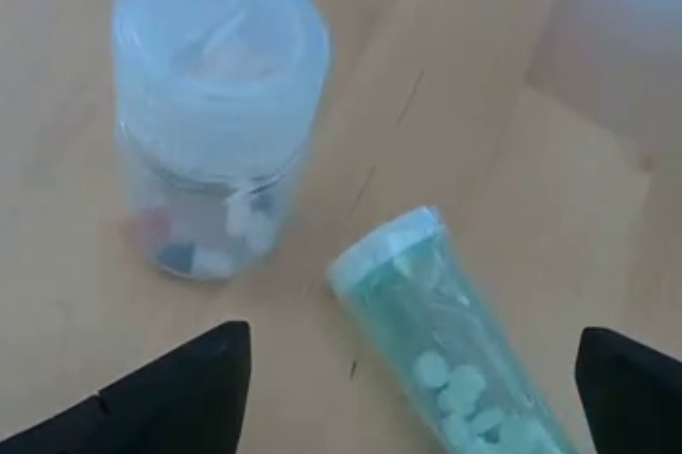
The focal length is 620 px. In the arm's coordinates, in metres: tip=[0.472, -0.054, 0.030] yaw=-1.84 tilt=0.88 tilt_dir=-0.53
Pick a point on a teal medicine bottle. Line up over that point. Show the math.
Teal medicine bottle: pixel (454, 384)
Spot straight below the gripper: (364, 399)
Offset right in the picture ≈ 0.015 m
Offset up in the picture ≈ 0.001 m
Picture right, in the arm's axes = (cos(yaw), sin(yaw)) = (cos(-1.84), sin(-1.84)) = (-0.266, -0.964)
Picture up, in the arm's axes = (-sin(yaw), cos(yaw)) = (0.964, -0.266)
Move = offset right × picture right + offset up × picture up = 0.015 × (-0.266, -0.964) + 0.001 × (0.964, -0.266) = (-0.003, -0.015) m
New position = tip + move = (0.472, -0.054) + (-0.003, -0.015) = (0.469, -0.069) m
Distance to move = √((-0.003)² + (-0.015)²) = 0.015 m
Lined up to begin with (within 0.02 m)? 0.015 < 0.02, so yes
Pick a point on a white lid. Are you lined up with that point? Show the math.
White lid: pixel (213, 111)
Spot straight below the gripper: (364, 399)
Offset right in the picture ≈ -0.041 m
Offset up in the picture ≈ 0.024 m
Picture right, in the arm's axes = (cos(yaw), sin(yaw)) = (cos(-1.84), sin(-1.84)) = (-0.266, -0.964)
Picture up, in the arm's axes = (-sin(yaw), cos(yaw)) = (0.964, -0.266)
Move = offset right × picture right + offset up × picture up = -0.041 × (-0.266, -0.964) + 0.024 × (0.964, -0.266) = (0.034, 0.033) m
New position = tip + move = (0.472, -0.054) + (0.034, 0.033) = (0.506, -0.021) m
Distance to move = √(0.034² + 0.033²) = 0.047 m
Lined up (within 0.02 m)? 0.047 ≥ 0.02, so no
